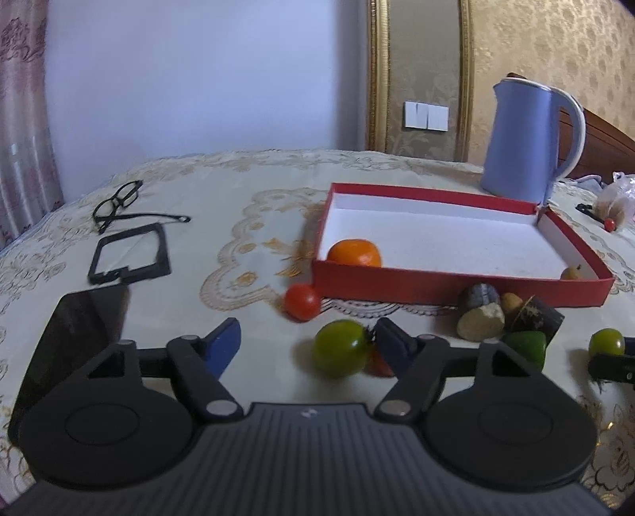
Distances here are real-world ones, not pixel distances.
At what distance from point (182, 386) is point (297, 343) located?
127 mm

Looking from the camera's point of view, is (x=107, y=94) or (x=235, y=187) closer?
(x=235, y=187)

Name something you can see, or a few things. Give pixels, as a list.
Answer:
- red tomato (377, 364)

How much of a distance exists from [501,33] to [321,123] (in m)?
0.906

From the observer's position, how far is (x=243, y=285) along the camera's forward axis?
24.4 cm

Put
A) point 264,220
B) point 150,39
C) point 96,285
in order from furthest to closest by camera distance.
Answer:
point 150,39 → point 264,220 → point 96,285

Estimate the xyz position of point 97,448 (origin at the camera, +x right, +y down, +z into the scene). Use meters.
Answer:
(-0.043, 0.040, 0.038)

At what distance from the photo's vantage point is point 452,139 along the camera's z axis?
0.950 metres

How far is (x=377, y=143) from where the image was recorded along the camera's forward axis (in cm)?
92.3

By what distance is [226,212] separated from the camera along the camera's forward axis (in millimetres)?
381

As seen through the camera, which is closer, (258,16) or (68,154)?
(258,16)

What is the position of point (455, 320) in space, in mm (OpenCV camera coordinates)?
(112, 53, 204)

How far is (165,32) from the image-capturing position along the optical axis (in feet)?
2.362

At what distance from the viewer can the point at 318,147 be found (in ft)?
3.324

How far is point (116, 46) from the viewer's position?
2.288 feet

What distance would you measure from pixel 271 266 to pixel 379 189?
18.7 centimetres

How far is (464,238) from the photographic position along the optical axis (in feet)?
1.035

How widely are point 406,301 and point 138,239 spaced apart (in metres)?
0.308
